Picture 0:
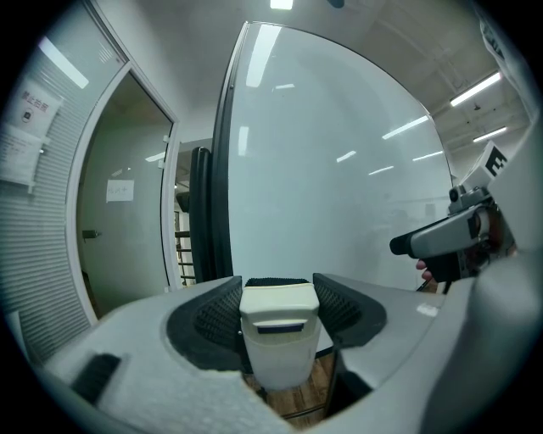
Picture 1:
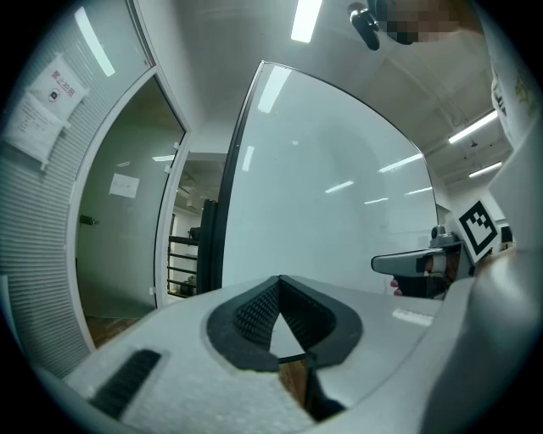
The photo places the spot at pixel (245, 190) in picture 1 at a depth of 0.220 meters.
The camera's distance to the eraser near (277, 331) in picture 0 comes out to 0.059 meters.
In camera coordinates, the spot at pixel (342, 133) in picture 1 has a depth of 0.303 meters.
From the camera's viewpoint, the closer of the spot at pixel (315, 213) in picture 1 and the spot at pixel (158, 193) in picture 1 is the spot at pixel (315, 213) in picture 1.
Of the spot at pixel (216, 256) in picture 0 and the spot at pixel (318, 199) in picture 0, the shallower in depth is the spot at pixel (216, 256) in picture 0.
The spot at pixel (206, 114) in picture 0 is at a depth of 1.291 meters.
